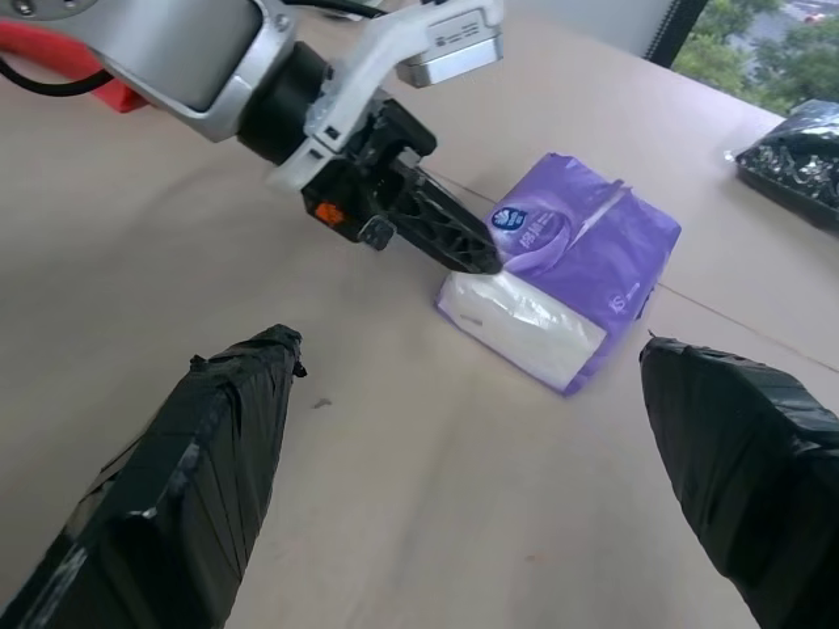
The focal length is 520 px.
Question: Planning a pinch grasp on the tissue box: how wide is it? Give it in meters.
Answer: 0.088 m

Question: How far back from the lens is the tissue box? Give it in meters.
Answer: 0.251 m

